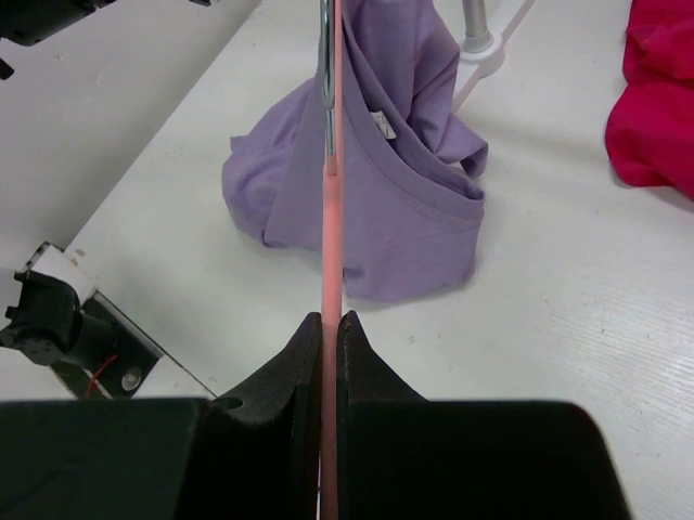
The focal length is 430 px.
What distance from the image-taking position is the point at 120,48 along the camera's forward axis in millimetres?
739

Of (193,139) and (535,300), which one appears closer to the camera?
(535,300)

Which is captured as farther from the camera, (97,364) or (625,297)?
(97,364)

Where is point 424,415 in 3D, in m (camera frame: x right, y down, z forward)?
(0.006, 0.012, 0.033)

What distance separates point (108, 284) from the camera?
0.653 meters

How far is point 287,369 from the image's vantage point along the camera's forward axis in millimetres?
92

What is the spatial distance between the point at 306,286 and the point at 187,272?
19.8 centimetres

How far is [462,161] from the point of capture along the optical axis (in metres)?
0.439

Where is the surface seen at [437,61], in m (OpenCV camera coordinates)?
(0.071, -0.163, 0.344)

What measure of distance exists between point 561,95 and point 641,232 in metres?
0.187

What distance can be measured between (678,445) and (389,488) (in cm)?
37.8

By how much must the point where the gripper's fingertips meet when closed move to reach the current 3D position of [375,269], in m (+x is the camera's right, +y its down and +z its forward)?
(0.031, -0.013, 0.266)

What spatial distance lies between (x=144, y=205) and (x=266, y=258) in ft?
0.977

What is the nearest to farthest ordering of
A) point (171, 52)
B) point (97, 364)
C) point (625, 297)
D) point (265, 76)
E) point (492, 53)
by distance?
point (625, 297) < point (492, 53) < point (97, 364) < point (265, 76) < point (171, 52)

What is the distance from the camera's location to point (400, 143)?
33.8cm

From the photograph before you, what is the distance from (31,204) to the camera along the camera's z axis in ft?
2.442

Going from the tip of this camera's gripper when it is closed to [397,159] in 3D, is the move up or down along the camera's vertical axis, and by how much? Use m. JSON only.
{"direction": "up", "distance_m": 0.099}

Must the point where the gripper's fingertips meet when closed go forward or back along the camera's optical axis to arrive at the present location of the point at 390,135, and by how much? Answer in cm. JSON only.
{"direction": "forward", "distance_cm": 18.0}

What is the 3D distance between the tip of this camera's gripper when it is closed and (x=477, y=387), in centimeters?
27.1

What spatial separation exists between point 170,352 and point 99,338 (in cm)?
9.7

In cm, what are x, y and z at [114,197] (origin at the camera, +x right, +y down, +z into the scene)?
(-41.5, -11.6, 75.2)

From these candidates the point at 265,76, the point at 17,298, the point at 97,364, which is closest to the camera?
the point at 17,298

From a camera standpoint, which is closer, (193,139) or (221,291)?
(221,291)

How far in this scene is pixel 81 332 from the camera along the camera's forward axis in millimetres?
525

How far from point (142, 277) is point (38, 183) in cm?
30.7

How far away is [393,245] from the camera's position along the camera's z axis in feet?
1.326

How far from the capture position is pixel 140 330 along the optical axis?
0.580 m
